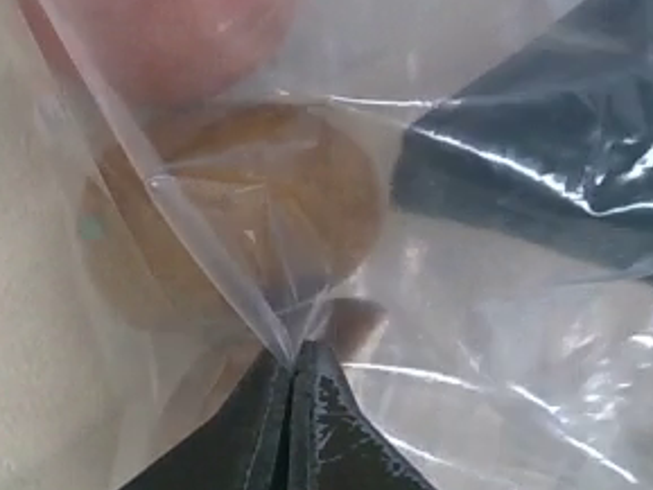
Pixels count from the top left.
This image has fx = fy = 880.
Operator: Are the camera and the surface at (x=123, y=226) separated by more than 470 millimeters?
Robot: No.
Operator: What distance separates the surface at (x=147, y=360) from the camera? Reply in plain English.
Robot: Looks like 229 millimeters.
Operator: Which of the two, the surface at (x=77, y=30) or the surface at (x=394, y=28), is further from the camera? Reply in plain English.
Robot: Looks like the surface at (x=394, y=28).
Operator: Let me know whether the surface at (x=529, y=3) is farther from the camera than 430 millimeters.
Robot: No.
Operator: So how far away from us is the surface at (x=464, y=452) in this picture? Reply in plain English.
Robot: About 253 millimeters.
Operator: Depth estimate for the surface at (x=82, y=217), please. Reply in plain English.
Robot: Looks like 214 millimeters.
